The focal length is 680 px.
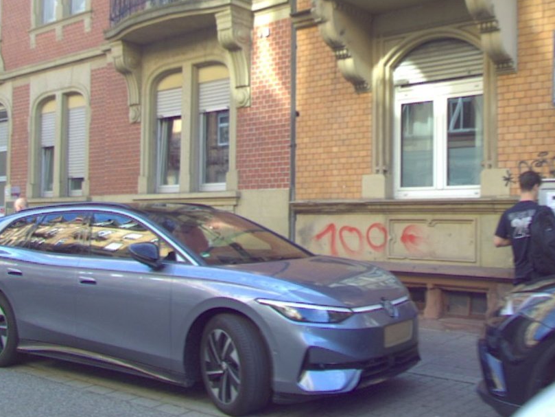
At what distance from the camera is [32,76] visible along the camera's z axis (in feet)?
48.2

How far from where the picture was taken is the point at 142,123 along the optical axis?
474 inches

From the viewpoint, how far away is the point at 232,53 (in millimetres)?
10374

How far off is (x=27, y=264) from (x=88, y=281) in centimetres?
91

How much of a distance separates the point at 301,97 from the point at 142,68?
146 inches

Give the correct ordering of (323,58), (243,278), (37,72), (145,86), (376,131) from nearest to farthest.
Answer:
(243,278) < (376,131) < (323,58) < (145,86) < (37,72)

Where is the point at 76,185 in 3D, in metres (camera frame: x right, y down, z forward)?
(-4.20, -0.46, 14.26)

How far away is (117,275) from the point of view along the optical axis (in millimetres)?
5493

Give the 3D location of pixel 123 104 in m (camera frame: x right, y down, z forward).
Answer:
(-2.81, -1.83, 12.44)

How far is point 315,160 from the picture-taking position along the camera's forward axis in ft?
31.2

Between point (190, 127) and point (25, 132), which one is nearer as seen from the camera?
point (190, 127)

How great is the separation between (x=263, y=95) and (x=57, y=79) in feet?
19.6

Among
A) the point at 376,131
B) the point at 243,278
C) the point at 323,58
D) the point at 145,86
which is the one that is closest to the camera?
the point at 243,278

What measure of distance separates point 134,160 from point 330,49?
4459 millimetres

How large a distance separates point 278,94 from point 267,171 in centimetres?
110

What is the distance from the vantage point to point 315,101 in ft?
31.3

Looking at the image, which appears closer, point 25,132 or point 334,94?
point 334,94

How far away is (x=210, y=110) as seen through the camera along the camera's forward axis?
11.2 metres

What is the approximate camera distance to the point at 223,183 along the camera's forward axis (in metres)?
11.5

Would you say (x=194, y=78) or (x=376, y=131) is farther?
(x=194, y=78)

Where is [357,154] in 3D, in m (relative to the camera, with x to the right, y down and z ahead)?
(1.05, -0.69, 9.07)

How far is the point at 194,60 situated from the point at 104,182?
312cm

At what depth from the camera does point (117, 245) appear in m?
6.50
